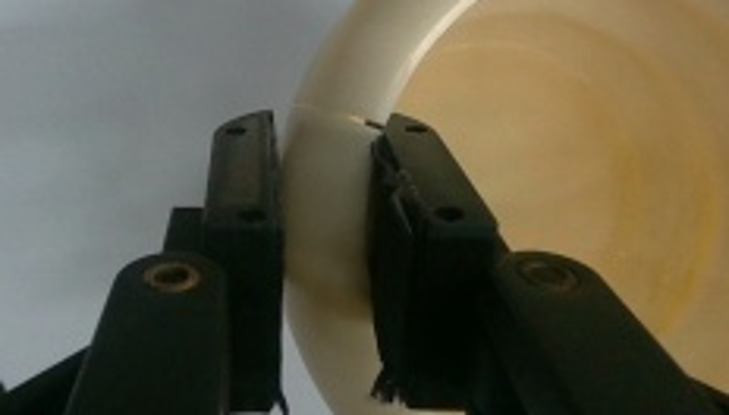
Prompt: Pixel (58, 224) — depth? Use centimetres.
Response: It's 19.2 cm away.

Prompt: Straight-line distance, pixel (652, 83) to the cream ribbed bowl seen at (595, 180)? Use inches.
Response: Estimated: 1.2 in.

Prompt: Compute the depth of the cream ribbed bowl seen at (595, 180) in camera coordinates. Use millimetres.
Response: I'd estimate 191 mm.

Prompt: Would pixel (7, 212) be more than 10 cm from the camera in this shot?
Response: Yep

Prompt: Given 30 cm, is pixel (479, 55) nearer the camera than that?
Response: Yep

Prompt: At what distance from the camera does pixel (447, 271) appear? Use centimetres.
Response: Approximately 7.8 cm.

